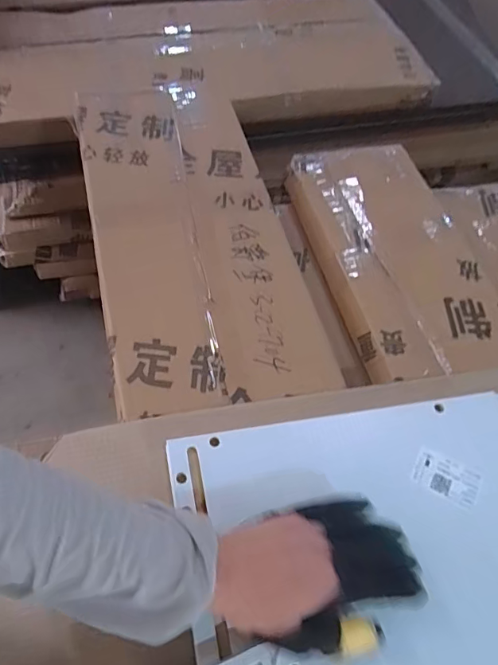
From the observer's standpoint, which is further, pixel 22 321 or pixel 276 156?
pixel 22 321

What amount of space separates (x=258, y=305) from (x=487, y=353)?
10.64 inches

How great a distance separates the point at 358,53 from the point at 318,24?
146 millimetres

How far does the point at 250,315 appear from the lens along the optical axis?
1.850 feet

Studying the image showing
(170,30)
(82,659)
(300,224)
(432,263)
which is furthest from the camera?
(170,30)

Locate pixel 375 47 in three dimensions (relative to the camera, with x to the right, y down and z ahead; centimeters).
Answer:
(31.7, -73.5, 129.4)

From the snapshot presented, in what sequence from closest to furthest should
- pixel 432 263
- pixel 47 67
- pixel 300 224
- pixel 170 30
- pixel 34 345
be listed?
pixel 432 263, pixel 300 224, pixel 47 67, pixel 170 30, pixel 34 345

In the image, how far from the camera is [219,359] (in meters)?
0.524

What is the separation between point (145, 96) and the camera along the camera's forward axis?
0.740m

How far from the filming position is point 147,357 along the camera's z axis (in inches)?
20.42

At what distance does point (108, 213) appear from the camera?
0.626 metres

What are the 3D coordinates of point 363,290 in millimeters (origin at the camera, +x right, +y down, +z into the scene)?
(140, -52, 617)

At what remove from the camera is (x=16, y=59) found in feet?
3.284

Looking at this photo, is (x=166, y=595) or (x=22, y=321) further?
(x=22, y=321)

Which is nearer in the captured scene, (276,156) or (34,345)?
(276,156)

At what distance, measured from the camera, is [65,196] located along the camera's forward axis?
3.507 ft

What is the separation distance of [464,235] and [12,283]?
127.1 centimetres

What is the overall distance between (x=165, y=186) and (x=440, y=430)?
18.45 inches

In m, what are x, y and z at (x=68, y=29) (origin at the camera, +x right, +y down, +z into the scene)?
(-0.443, -0.729, 1.118)

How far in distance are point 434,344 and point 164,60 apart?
902 millimetres

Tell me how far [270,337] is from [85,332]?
0.986 m

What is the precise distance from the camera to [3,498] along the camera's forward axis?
269 mm

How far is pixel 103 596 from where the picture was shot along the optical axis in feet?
1.010
